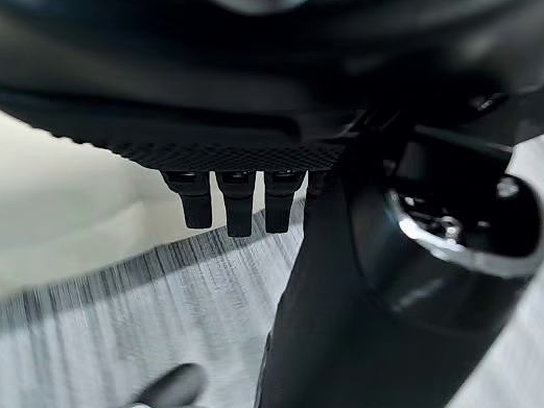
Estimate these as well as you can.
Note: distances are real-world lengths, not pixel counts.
Between point <285, 334> and point <104, 267>, what's the distance?

About 62.8 centimeters apart.

Point <325, 263> is how far from the camera?

7.5 centimeters.

From this vantage point, how far off is point <304, 157>?

I'd estimate 8.4 centimeters.

Looking at this photo, is point <285, 334> farther from the camera than point <518, 379>? Write 1 for yes and 0 for no.

0

Quick one: depth of point <517, 405>?

Point <517, 405> sits about 61.7 centimeters away.

Depth reading at point <180, 93>?

Depth: 5.8 centimeters.

Could you work out the distance between point <517, 405> and point <518, 379>?

Roughly 4.8 centimeters.

